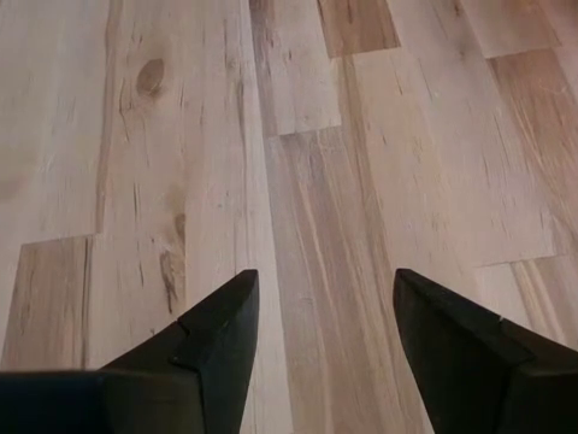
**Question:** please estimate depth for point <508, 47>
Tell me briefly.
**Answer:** The distance between the lens and point <508, 47> is 22.2 centimetres.

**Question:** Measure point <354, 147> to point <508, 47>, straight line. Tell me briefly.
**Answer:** As the crow flies, point <354, 147> to point <508, 47> is 11.2 centimetres.

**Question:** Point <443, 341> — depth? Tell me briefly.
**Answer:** The distance from the camera to point <443, 341> is 7.7 centimetres.

